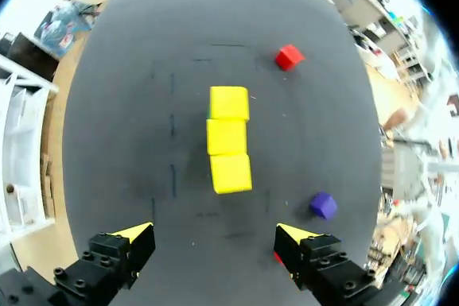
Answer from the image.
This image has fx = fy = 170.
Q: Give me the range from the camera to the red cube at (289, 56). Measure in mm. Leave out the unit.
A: 200
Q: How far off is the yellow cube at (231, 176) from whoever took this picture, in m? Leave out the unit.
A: 0.139
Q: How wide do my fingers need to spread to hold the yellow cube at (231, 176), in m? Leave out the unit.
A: 0.032
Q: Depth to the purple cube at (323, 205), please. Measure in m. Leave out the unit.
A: 0.208
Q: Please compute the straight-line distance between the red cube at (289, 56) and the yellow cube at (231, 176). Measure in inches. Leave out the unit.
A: 8.5
